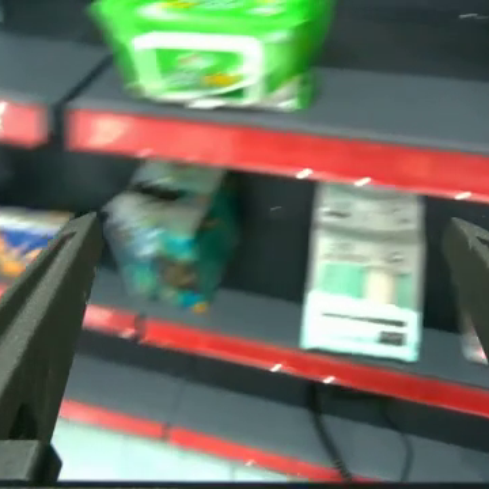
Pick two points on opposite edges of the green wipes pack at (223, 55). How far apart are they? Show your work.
Actual size ≈ 19.0 cm
Edges: (114, 55), (315, 55)
Size in the image = 315 − 114 = 201 px
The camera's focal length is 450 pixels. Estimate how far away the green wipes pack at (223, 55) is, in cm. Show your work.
Depth = focal length × actual size / size in the image = 450 × 19.0 / 201 = 42.5 cm
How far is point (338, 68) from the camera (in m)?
0.503
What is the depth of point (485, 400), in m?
0.649
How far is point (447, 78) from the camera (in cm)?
48.2
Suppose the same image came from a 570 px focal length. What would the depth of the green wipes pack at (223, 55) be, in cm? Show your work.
Depth = focal length × actual size / size in the image = 570 × 19.0 / 201 = 53.9 cm
